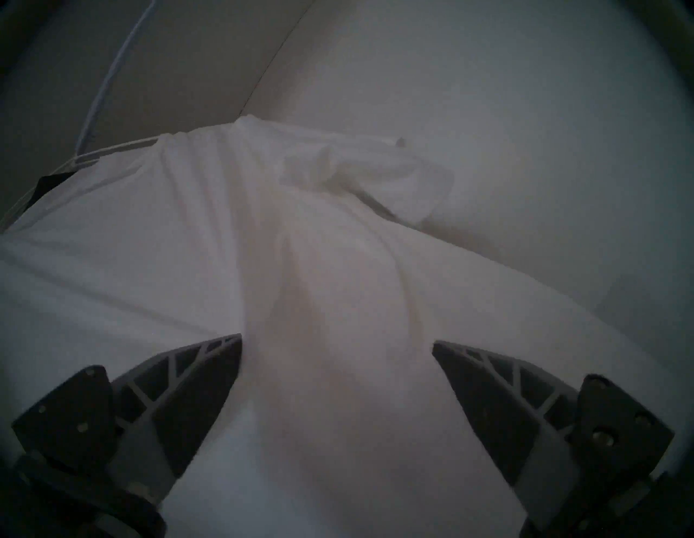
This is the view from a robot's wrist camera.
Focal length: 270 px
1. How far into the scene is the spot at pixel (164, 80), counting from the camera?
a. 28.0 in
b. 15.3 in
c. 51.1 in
b
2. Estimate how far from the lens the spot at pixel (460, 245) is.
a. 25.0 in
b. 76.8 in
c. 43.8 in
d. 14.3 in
d
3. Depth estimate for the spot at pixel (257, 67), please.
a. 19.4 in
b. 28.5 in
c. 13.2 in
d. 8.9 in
a
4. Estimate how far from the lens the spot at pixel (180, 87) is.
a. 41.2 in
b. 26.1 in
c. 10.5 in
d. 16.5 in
d
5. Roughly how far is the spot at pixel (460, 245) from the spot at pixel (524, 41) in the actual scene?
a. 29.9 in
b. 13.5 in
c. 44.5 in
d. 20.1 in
b
